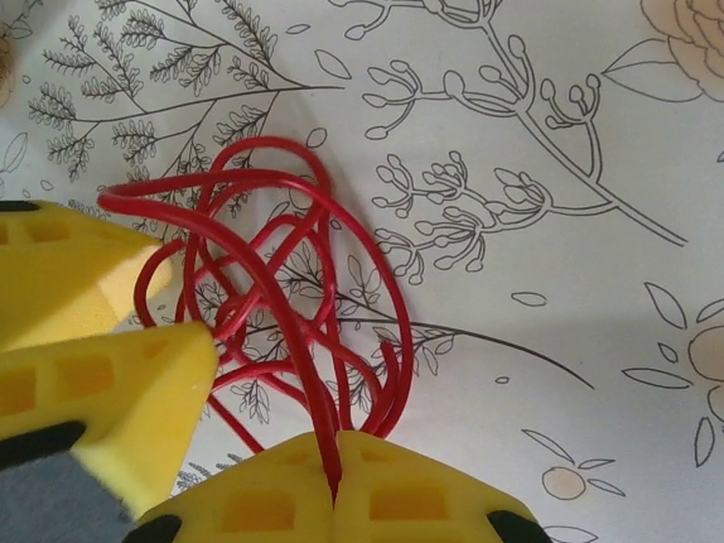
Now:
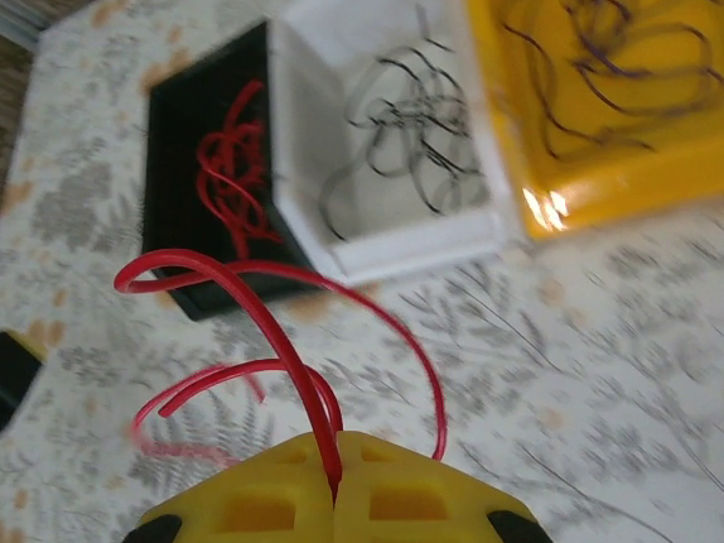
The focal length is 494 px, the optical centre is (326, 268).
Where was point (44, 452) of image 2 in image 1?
out of view
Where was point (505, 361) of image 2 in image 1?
[215, 108]
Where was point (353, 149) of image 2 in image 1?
out of view
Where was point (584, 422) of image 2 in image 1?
[366, 175]
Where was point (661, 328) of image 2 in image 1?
out of view
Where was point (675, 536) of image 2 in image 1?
[560, 348]
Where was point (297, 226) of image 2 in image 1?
out of view
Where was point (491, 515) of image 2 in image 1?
on the gripper
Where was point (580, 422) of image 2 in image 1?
[359, 178]
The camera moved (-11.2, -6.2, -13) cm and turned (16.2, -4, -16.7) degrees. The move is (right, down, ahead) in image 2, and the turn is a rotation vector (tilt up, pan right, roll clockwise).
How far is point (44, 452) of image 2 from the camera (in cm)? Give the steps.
In image 1: out of view, so can't triangulate
Depth ≈ 48.0 cm
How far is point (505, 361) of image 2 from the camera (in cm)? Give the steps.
In image 1: (215, 108)
Lens distortion: small
With the camera's turn undone = (215, 108) rotated by (-16.2, 4, 16.7) degrees = (283, 234)
Shift in x = 283 − 505 = -222 px
Pixels from centre = 283 − 326 = -43 px
Depth = (focal length × move right − pixels from centre × move ahead) / shift = (494 × (-11.2) − (-43) × (-13)) / (-222) = (-5532.8 − 559) / (-222) = -6091.8 / (-222) = 27.4 cm
